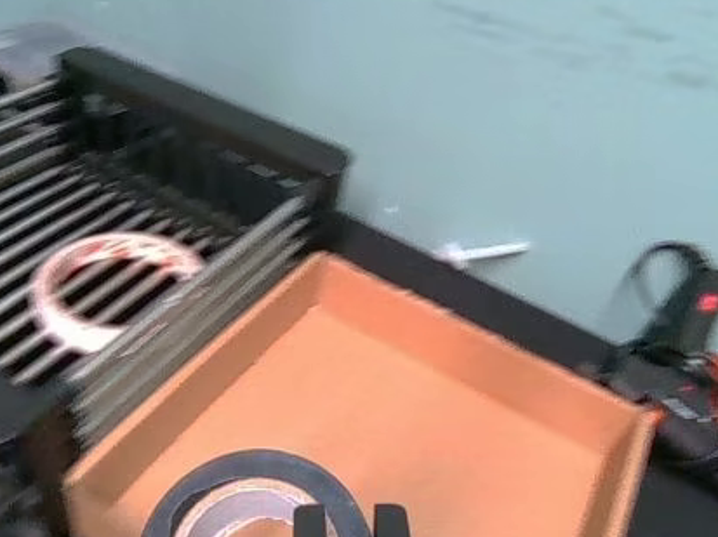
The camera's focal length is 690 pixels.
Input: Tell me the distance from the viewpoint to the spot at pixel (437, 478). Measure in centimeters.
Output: about 33.7 cm
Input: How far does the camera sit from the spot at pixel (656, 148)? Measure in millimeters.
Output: about 398 mm
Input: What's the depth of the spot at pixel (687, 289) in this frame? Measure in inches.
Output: about 15.8 in
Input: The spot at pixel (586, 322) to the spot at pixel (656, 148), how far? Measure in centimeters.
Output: about 12.6 cm
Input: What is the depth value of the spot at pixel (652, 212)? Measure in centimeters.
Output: about 41.5 cm
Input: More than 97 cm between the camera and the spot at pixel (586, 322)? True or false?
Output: false
